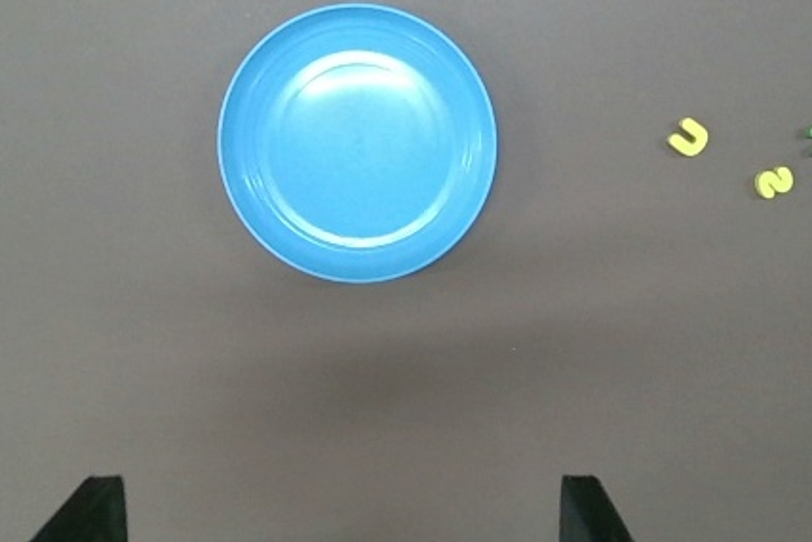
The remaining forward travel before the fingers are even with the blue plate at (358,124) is 381 millimetres.
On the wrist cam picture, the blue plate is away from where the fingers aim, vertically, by 94 millimetres up.
